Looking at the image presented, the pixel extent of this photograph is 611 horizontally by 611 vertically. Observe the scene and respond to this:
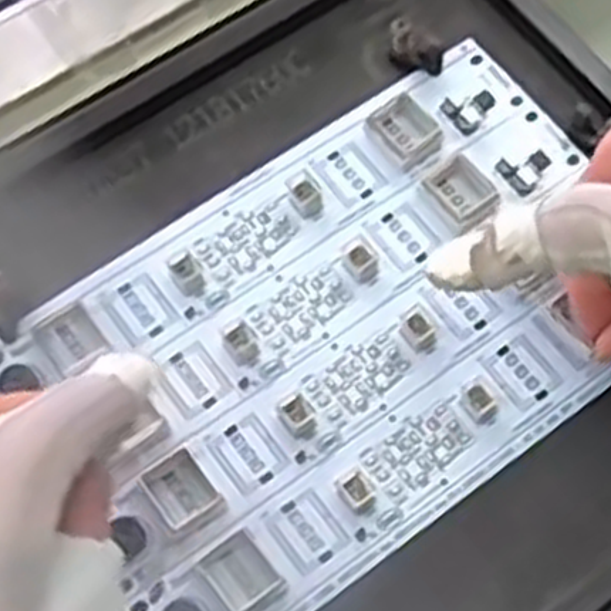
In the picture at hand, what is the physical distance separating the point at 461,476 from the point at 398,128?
124 mm

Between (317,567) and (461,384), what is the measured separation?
2.84 inches

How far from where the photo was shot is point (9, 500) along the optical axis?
0.23 meters

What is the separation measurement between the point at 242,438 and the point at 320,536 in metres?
0.04

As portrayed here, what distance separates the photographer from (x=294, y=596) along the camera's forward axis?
1.066ft

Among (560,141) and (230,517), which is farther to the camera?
(560,141)

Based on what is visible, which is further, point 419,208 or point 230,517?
point 419,208

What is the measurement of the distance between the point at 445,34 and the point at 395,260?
0.307 feet

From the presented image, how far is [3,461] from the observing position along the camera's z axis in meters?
0.23

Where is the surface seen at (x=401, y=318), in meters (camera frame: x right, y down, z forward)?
(0.031, 0.004, 0.358)

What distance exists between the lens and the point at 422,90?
15.61 inches

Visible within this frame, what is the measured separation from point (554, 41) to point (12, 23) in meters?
0.19

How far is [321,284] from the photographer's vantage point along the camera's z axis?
0.36 metres

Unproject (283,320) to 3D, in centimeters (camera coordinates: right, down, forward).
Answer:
(-0.7, 0.5, 36.1)

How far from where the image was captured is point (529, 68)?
398 mm

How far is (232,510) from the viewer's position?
33.5 centimetres

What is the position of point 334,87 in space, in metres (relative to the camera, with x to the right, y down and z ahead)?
(0.011, -0.077, 0.400)

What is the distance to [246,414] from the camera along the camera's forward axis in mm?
348

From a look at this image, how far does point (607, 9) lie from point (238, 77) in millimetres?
293

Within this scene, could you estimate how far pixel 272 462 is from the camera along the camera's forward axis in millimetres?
342
